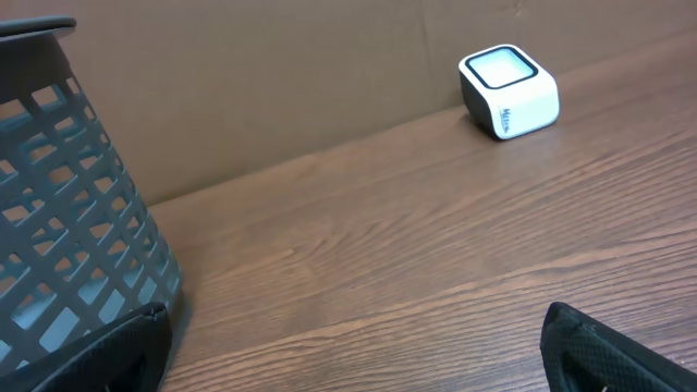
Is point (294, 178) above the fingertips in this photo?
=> yes
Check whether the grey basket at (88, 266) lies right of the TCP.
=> no
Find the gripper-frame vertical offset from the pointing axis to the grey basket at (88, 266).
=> 8.3 cm down
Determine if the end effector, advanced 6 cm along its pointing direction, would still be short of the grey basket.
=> yes
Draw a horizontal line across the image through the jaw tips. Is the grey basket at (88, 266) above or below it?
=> above
